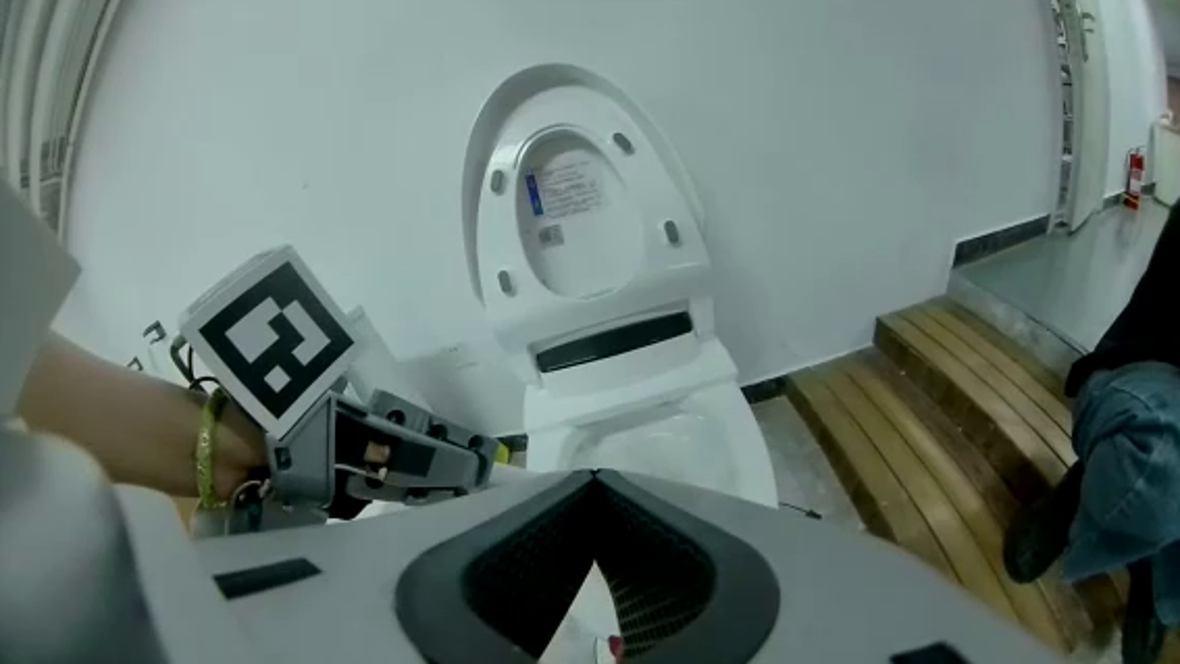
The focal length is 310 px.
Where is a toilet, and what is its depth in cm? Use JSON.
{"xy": [590, 267], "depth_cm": 60.0}
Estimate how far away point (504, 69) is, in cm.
54.1
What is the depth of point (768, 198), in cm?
67.4
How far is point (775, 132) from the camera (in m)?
0.601
